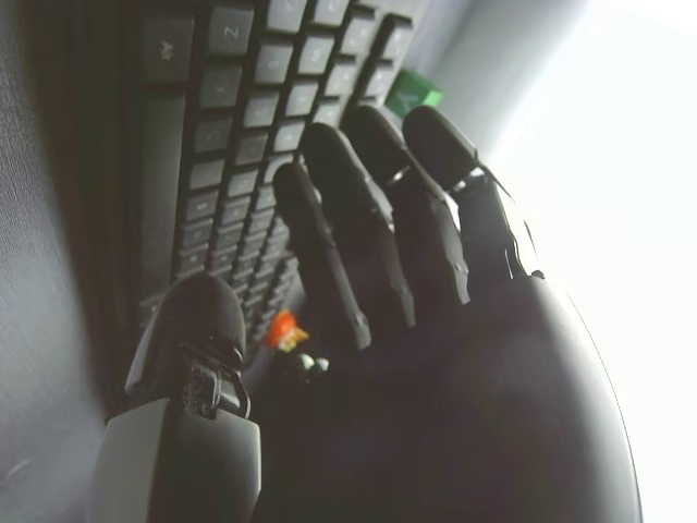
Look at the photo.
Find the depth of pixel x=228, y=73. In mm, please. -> 126 mm
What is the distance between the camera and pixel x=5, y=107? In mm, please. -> 101 mm
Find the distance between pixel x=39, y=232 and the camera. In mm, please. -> 139 mm
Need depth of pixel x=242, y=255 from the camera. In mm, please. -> 226 mm
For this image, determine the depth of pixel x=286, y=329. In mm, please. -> 503 mm
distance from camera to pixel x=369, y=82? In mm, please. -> 184 mm
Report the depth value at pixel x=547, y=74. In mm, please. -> 320 mm
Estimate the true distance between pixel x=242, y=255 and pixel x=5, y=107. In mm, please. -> 132 mm
